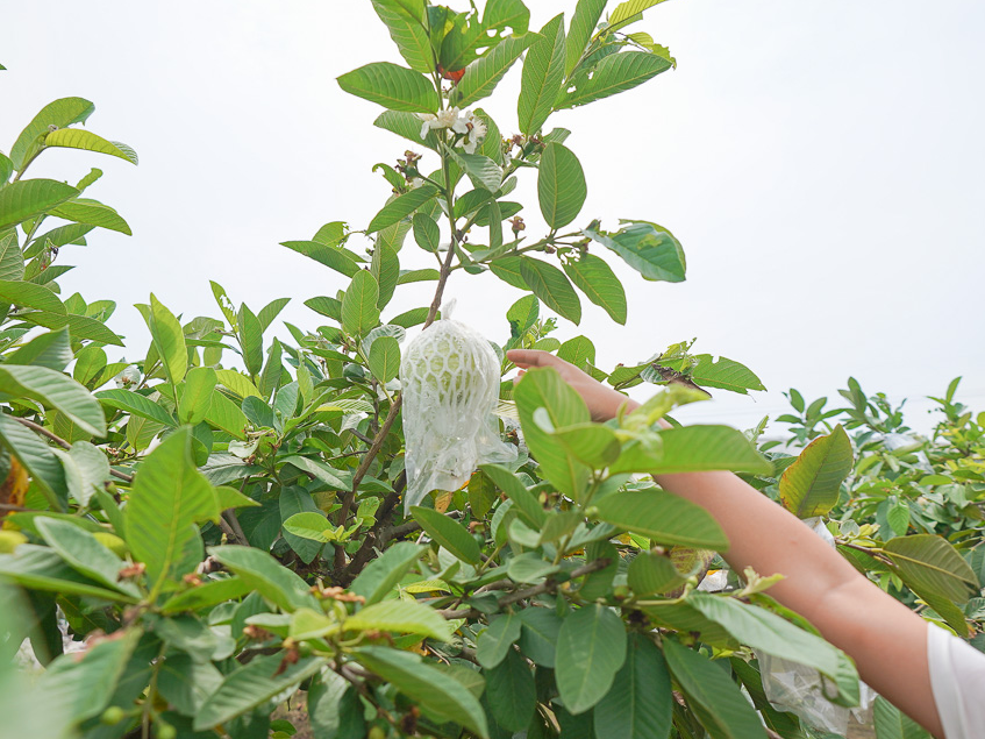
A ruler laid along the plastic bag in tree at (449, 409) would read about 8 inches.
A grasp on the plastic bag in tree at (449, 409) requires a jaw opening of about 4 inches.
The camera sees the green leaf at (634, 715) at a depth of 23 inches.
